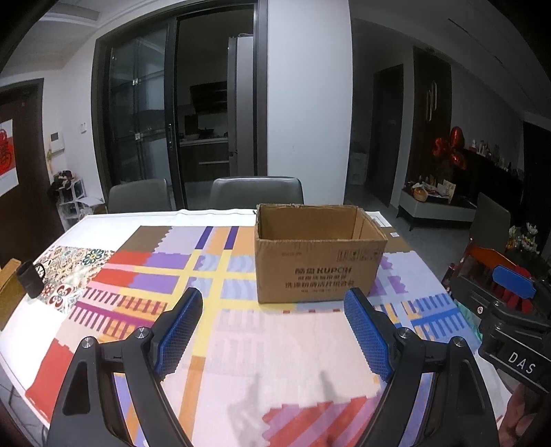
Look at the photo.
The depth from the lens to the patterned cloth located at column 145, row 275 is 18 inches.
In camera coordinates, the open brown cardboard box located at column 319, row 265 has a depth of 14 inches.
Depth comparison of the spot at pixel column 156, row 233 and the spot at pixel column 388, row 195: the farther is the spot at pixel column 388, row 195.
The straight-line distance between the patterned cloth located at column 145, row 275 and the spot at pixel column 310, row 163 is 51 inches.
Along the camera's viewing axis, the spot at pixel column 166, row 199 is 35 inches out.
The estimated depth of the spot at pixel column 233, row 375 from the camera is 11 inches.
